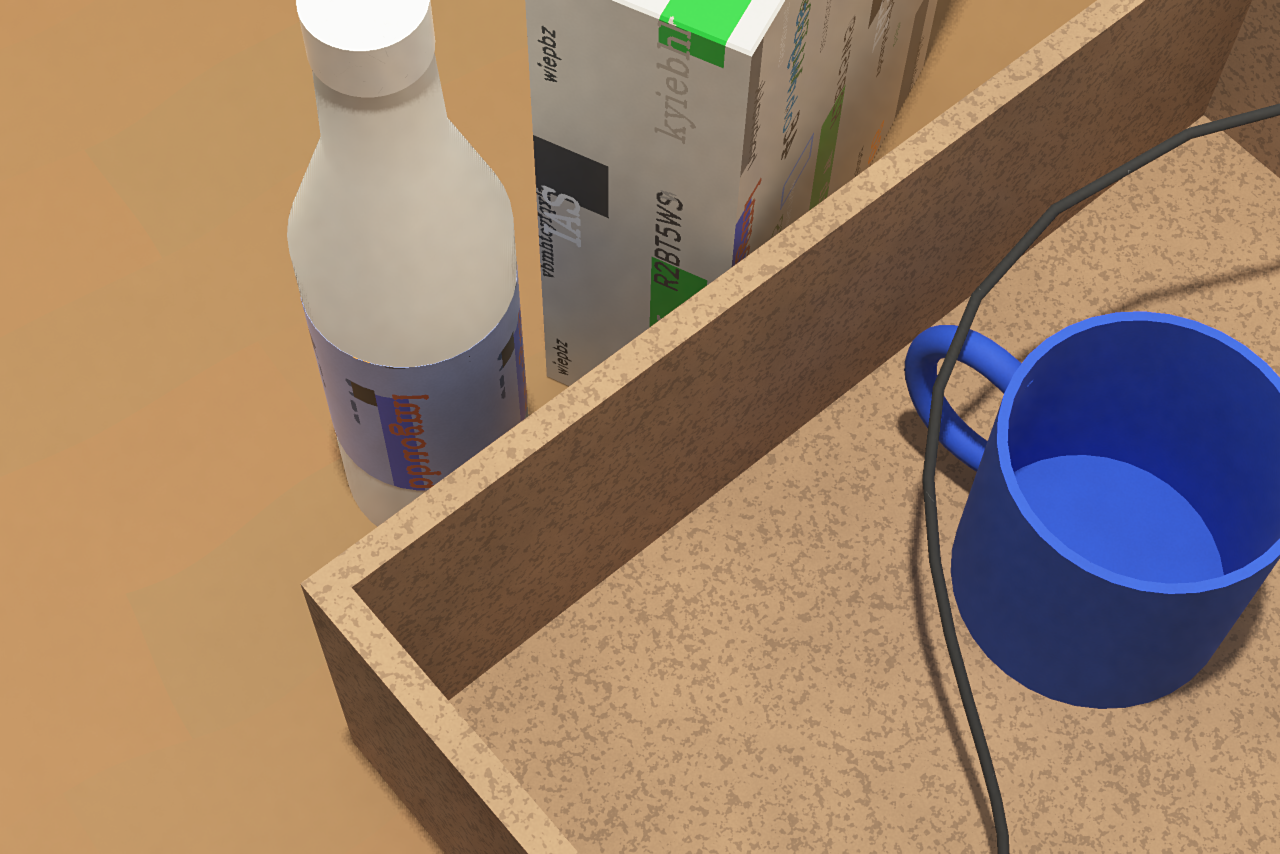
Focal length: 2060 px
whats closer to the camera the bottle seen at (x=402, y=259) or the surface at (x=102, y=199)
A: the bottle seen at (x=402, y=259)
B: the surface at (x=102, y=199)
A
Is the distance from the camera to the mug seen at (x=1120, y=488) smaller than the distance from the camera to the surface at (x=494, y=444)?
A: No
B: Yes
A
What's the depth to the surface at (x=258, y=417)?
A: 2669 millimeters
B: 340 millimeters
C: 676 millimeters
D: 1343 millimeters
C
Find the depth of the surface at (x=891, y=290).
A: 2219 millimeters
B: 1190 millimeters
C: 342 millimeters
D: 638 millimeters
D
I need the actual distance from the mug seen at (x=1120, y=488) to the bottle seen at (x=402, y=259), not the on-screen one.
A: 512 millimeters
B: 135 millimeters
C: 999 millimeters
D: 263 millimeters
D
Estimate depth: the surface at (x=19, y=562).
A: 300 millimeters
B: 651 millimeters
B
Report the depth value at the surface at (x=194, y=752).
A: 149 millimeters
B: 622 millimeters
C: 305 millimeters
B
how far away is the surface at (x=258, y=417) from the surface at (x=891, y=290)
A: 210 millimeters
B: 384 millimeters
C: 701 millimeters
A
